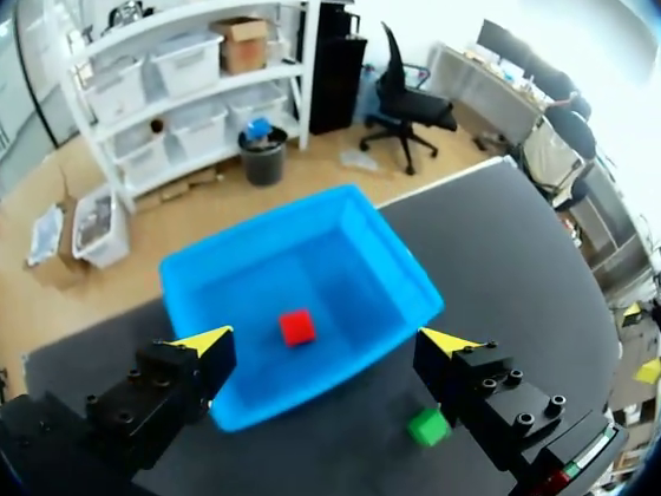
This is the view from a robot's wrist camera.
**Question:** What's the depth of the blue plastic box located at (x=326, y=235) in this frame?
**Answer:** 31.8 cm

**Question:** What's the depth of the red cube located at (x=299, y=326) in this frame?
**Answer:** 23.1 cm

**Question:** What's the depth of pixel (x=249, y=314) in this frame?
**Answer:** 25.8 cm

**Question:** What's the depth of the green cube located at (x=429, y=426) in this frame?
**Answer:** 19.3 cm

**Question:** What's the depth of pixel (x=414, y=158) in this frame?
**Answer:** 157.4 cm

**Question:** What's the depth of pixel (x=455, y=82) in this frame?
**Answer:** 204.0 cm

